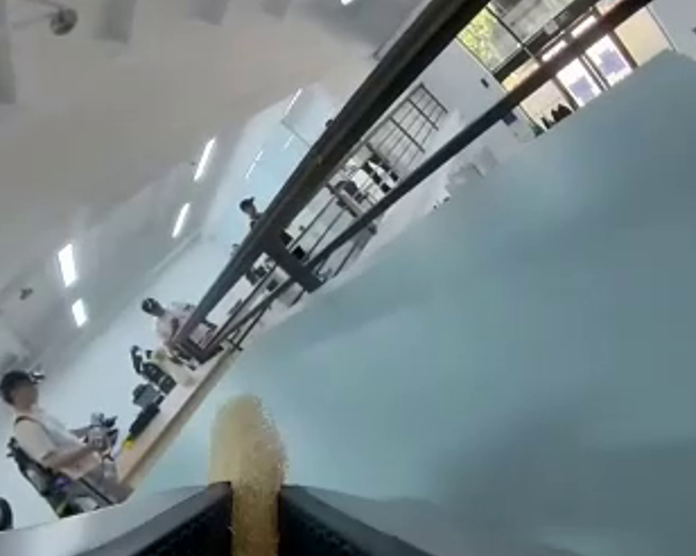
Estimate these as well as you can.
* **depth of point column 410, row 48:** 0.72 meters
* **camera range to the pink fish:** not in the image
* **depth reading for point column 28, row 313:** 3.84 meters
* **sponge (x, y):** column 247, row 473
